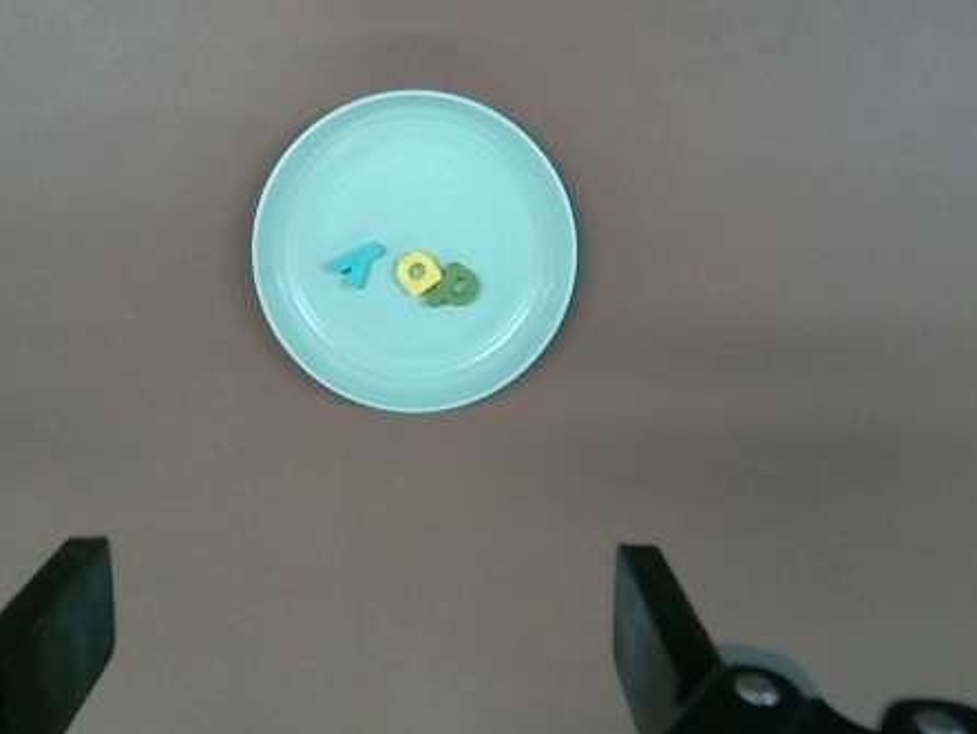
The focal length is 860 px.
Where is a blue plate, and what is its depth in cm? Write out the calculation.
Pixel: (414, 169)
Opposite edges: (253, 252), (575, 252)
Apparent size = 575 − 253 = 322 px
True size ≈ 19.7 cm
Distance = focal length × true size / apparent size = 860 × 19.7 / 322 = 52.6 cm
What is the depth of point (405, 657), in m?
0.585
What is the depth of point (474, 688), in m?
0.587
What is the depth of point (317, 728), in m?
0.593
